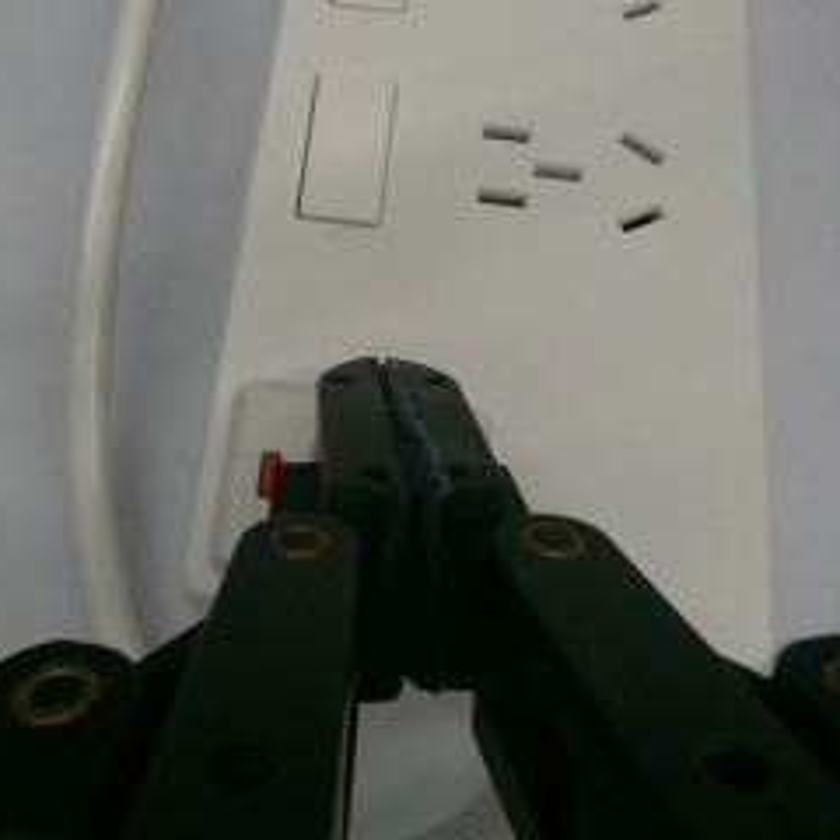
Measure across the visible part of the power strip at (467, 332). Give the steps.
Actual size ~ 8.3 cm
Edge pixels: (229, 332), (757, 332)
Size in the image = 757 - 229 = 528 px
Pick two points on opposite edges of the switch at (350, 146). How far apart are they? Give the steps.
Actual size ~ 1.3 cm
Edge pixels: (310, 141), (387, 152)
Size in the image = sqrt((387 - 310)**2 + (152 - 141)**2) = 78 px
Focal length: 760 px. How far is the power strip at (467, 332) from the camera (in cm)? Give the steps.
Depth = focal length * actual size / size in the image = 760 * 8.3 / 528 = 11.9 cm
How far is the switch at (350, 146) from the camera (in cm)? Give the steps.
Depth = focal length * actual size / size in the image = 760 * 1.3 / 78 = 12.7 cm
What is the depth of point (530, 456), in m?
0.113
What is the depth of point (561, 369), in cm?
11.7
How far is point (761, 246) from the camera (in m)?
0.151
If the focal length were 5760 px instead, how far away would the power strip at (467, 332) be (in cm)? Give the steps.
Depth = focal length * actual size / size in the image = 5760 * 8.3 / 528 = 90.5 cm
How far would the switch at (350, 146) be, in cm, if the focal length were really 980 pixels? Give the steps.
Depth = focal length * actual size / size in the image = 980 * 1.3 / 78 = 16.3 cm
